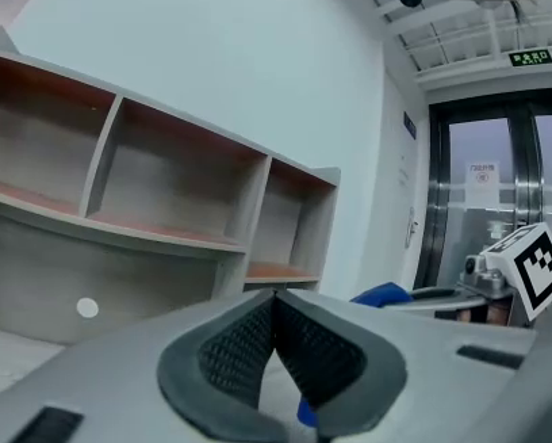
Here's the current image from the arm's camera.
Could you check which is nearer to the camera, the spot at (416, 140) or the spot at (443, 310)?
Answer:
The spot at (443, 310)
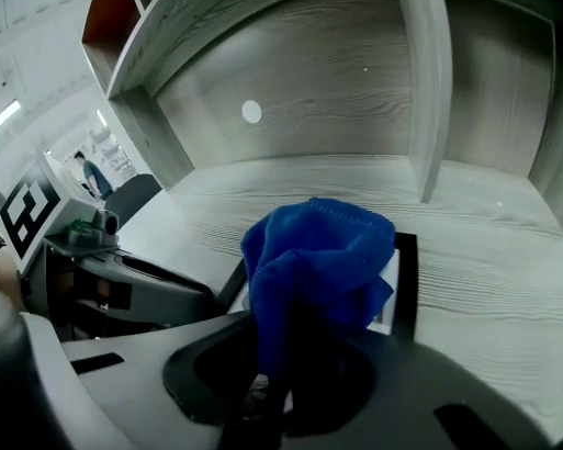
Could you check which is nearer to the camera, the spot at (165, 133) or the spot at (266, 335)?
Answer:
The spot at (266, 335)
